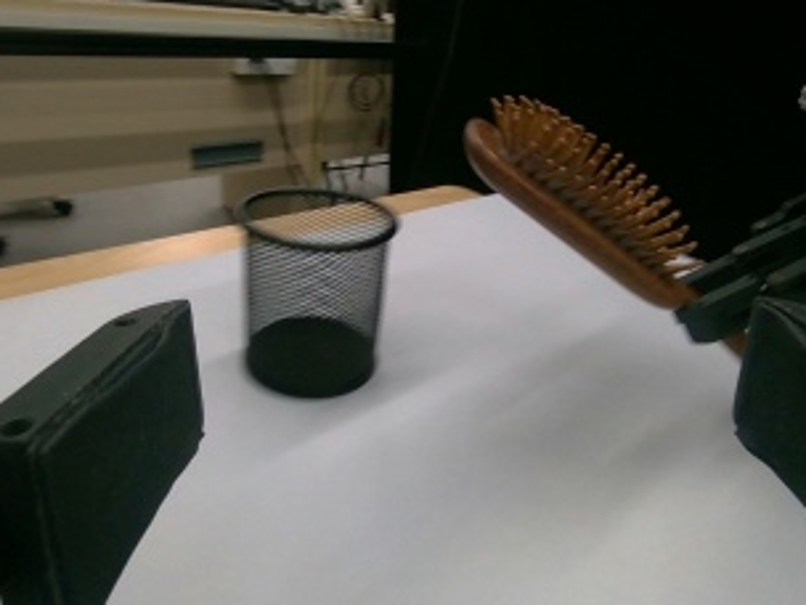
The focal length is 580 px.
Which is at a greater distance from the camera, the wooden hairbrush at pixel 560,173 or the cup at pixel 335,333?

cup

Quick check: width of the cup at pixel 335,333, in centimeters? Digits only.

7.3

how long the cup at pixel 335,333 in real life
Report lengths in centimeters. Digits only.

12.4

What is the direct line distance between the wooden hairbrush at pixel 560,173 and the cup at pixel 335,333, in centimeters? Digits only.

14.2

